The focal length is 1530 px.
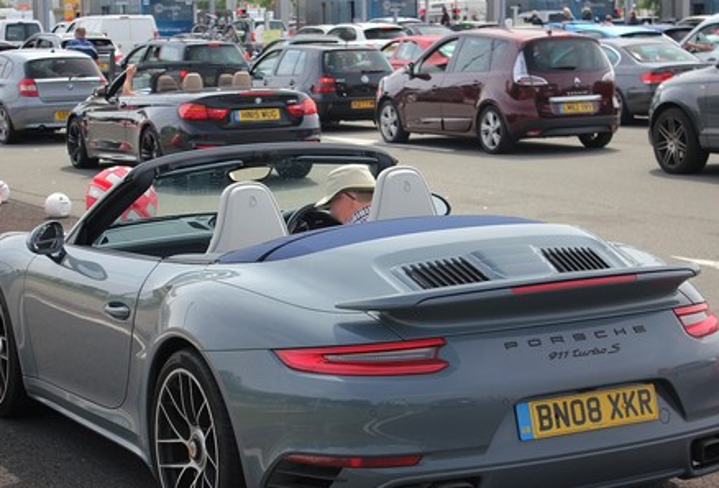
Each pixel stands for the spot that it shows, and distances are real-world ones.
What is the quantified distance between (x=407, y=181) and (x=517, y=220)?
596 millimetres

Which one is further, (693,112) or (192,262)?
(693,112)

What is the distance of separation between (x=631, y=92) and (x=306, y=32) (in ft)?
78.7

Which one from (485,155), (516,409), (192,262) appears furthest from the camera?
(485,155)

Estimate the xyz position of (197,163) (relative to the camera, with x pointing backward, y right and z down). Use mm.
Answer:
(-6074, -640, -318)

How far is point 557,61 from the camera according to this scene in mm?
20589

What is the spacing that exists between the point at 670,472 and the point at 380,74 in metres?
21.3

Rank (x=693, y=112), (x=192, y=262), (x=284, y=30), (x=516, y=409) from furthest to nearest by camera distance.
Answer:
1. (x=284, y=30)
2. (x=693, y=112)
3. (x=192, y=262)
4. (x=516, y=409)

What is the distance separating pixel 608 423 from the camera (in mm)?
4537

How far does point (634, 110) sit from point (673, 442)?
68.8ft

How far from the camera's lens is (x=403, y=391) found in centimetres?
438

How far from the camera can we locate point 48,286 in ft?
20.6

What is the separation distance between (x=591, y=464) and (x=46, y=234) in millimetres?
2906

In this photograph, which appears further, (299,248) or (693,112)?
(693,112)

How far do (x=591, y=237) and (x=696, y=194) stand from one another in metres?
10.6

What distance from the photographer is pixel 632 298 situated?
477 cm

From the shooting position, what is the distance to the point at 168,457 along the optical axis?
5.18 meters

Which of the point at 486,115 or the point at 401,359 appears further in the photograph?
the point at 486,115

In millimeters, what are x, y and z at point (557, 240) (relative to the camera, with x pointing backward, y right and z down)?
(-5080, 657, -11)

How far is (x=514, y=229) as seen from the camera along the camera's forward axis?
205 inches

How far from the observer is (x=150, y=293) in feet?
17.6

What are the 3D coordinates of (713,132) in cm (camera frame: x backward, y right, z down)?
(-1692, 391, -123)

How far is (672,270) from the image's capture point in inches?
190
